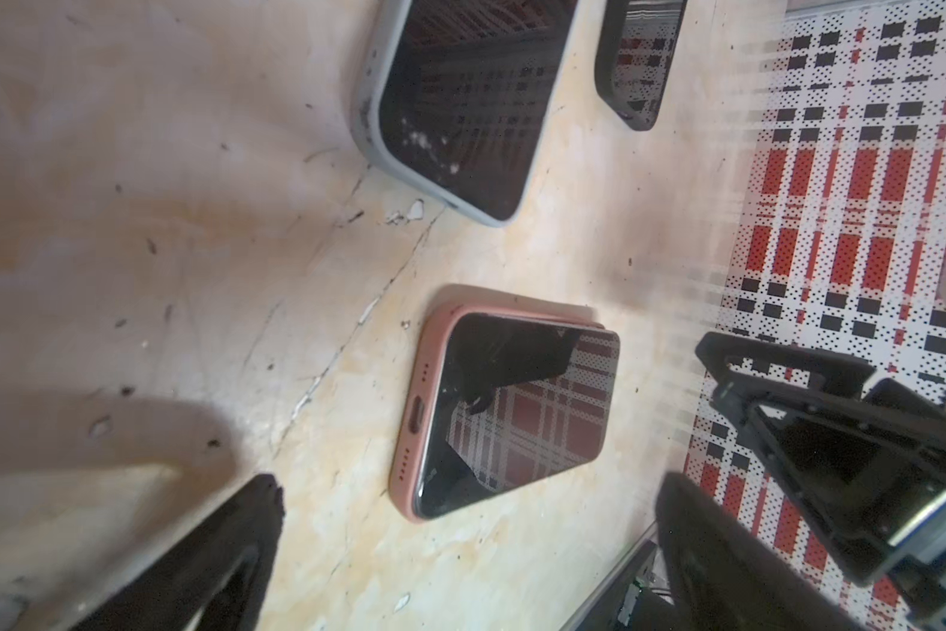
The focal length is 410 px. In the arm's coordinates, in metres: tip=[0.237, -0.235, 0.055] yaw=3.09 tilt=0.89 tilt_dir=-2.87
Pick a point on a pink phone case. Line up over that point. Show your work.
Pink phone case: at (419, 410)
Spot straight below the gripper: (347, 422)
Gap right in the picture ≈ 0.025 m
Gap up in the picture ≈ -0.006 m, ignoring height (the point only appears above the landing spot because of the viewpoint)
Picture right, in the arm's axes = (cos(yaw), sin(yaw)) = (cos(3.09), sin(3.09)) = (-0.999, 0.052)
Picture up, in the arm's axes = (-sin(yaw), cos(yaw)) = (-0.052, -0.999)
Move = gap right × picture right + gap up × picture up = 0.025 × (-0.999, 0.052) + (-0.006) × (-0.052, -0.999) = (-0.025, 0.007) m
Target = tip + move = (0.237, -0.235) + (-0.025, 0.007) = (0.212, -0.228) m
Length of the move = √((-0.025)² + 0.007²) = 0.026 m
Already lined up (within 0.02 m)? 0.026 ≥ 0.02, so no
